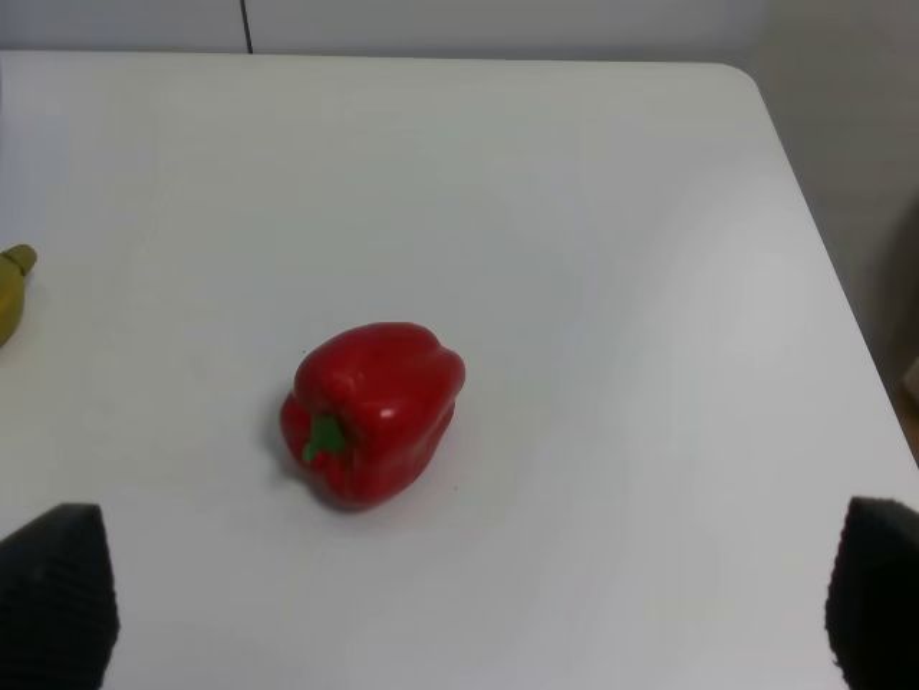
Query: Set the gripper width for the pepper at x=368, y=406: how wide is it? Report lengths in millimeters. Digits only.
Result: 75
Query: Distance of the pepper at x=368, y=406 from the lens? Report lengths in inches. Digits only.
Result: 14.7
